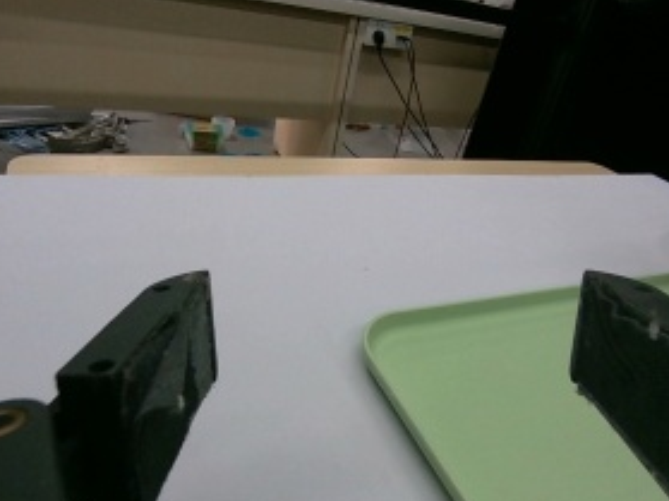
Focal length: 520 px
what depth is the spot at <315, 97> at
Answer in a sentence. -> The depth is 184.9 centimetres.
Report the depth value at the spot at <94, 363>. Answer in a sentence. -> I'd say 7.0 centimetres.
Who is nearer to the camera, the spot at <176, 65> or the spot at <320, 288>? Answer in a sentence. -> The spot at <320, 288> sits closer.
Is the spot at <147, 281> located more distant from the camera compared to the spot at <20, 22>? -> Nope
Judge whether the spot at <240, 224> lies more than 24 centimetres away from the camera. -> Yep
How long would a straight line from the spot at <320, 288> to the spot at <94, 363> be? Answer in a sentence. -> They're about 28.8 centimetres apart.
